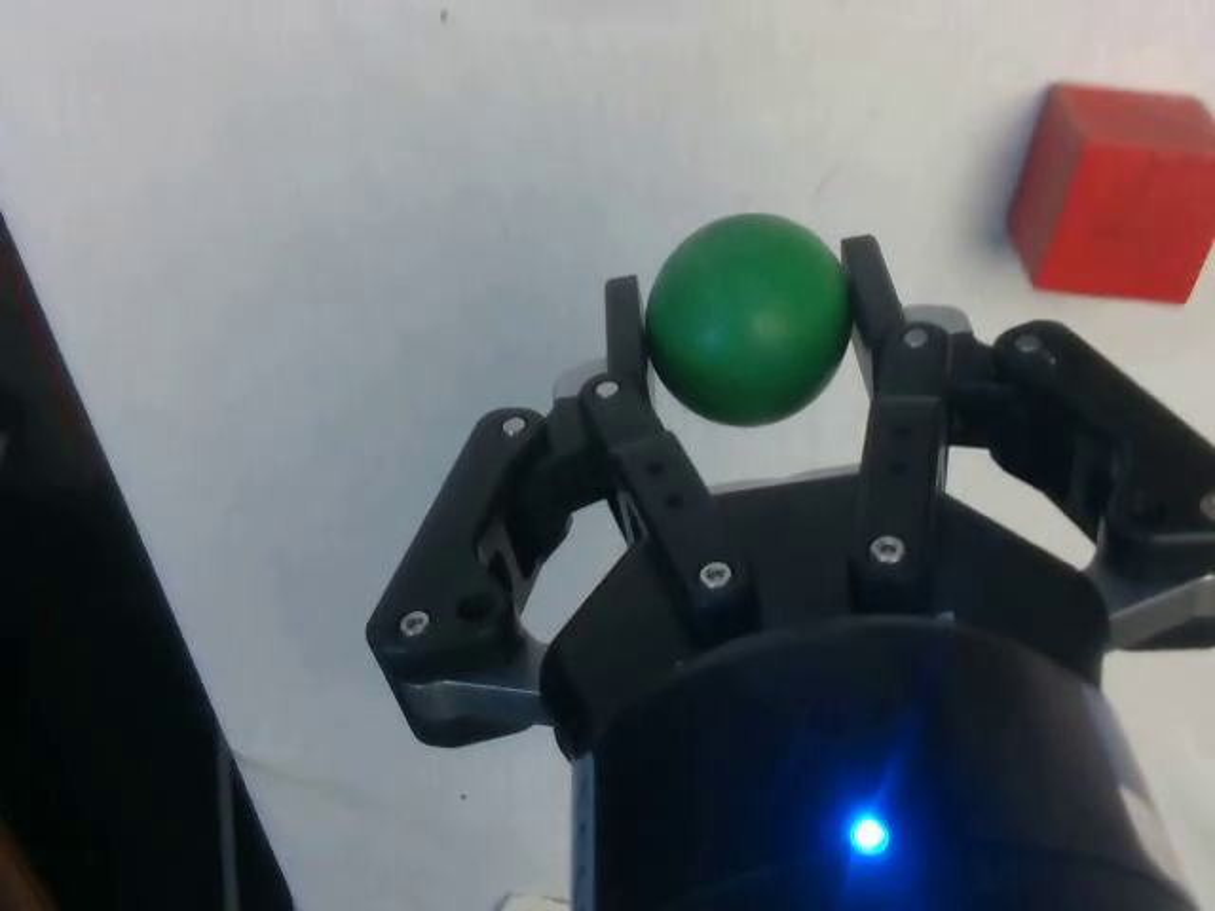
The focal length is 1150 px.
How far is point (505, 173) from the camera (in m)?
0.410
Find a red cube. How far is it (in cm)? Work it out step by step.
Pixel: (1115, 194)
Endpoints: (1103, 297), (1126, 90)
Apparent span = sqrt((1126 - 1103)**2 + (297 - 90)**2) = 208 px
Real span ~ 6.7 cm
Distance = focal length * real span / apparent span = 1150 * 6.7 / 208 = 37.0 cm
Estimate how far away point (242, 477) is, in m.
0.506
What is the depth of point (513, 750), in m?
0.601
